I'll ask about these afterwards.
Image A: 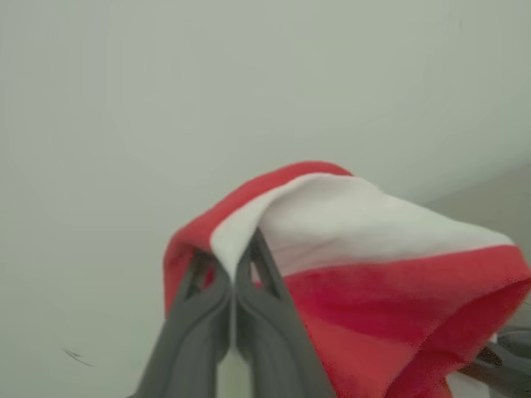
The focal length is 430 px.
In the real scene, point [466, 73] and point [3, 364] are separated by 1052 mm, point to point.
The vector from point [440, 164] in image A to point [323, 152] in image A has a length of 342 mm.
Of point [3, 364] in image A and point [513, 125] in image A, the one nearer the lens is point [3, 364] in image A.
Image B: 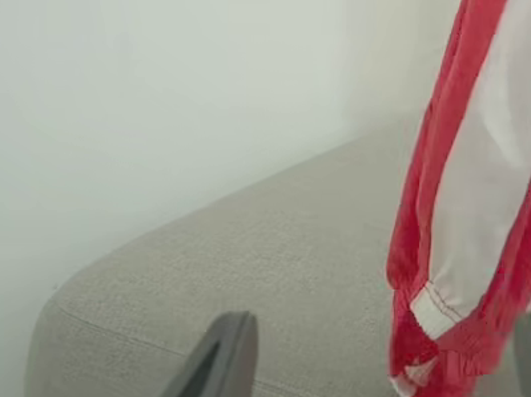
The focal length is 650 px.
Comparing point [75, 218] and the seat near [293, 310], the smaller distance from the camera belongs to the seat near [293, 310].
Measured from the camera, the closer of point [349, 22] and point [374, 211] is point [374, 211].
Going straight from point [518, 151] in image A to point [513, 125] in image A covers 83 mm.
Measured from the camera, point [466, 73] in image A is 930 mm away.
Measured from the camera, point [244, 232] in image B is 636 mm away.
